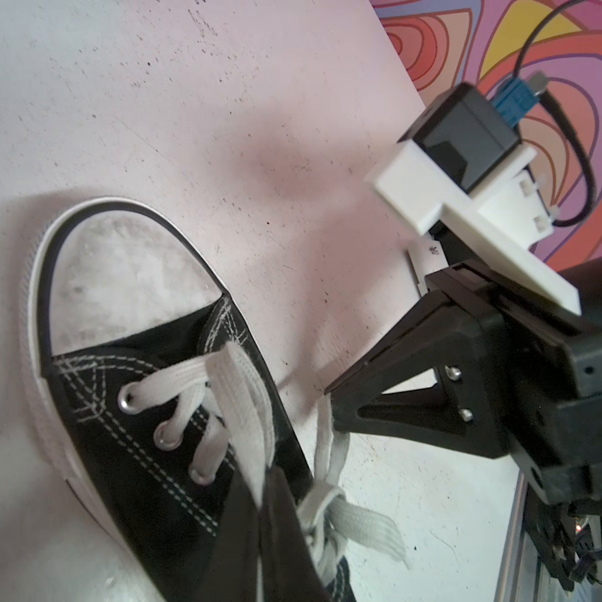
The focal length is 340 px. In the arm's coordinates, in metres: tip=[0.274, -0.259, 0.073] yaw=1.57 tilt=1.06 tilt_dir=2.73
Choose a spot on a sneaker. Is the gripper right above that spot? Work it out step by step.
Sneaker: at (164, 427)
Spot straight below the gripper: (212, 485)
Error right in the picture ~ -0.020 m
Error up in the picture ~ 0.017 m
Picture right, in the arm's axes = (cos(yaw), sin(yaw)) = (cos(1.57), sin(1.57)) = (0.001, 1.000)
Picture up, in the arm's axes = (-sin(yaw), cos(yaw)) = (-1.000, 0.001)
Move = error right * picture right + error up * picture up = -0.020 * (0.001, 1.000) + 0.017 * (-1.000, 0.001) = (-0.017, -0.020) m
New position = tip + move = (0.274, -0.259) + (-0.017, -0.020) = (0.257, -0.279) m
Distance to move = sqrt((-0.017)**2 + (-0.020)**2) = 0.026 m
Lined up (within 0.02 m)? 0.026 >= 0.02, so no
